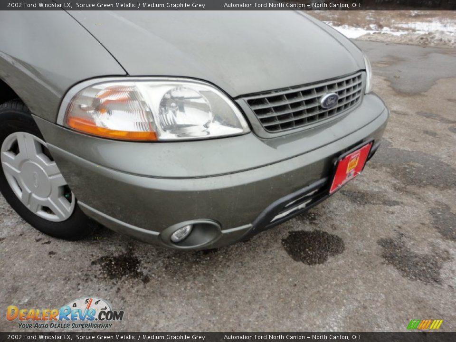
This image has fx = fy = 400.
Depth-wise, of the chrome grille and the headlight lens at (x=154, y=110), the nearer is the headlight lens.
